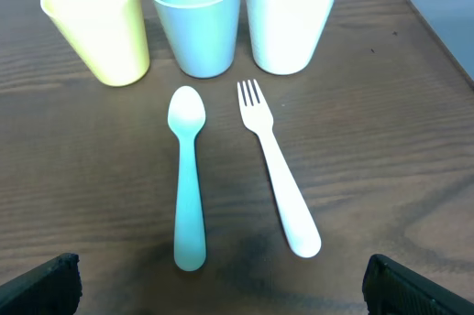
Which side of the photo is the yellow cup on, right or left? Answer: left
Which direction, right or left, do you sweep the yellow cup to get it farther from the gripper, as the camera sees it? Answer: left
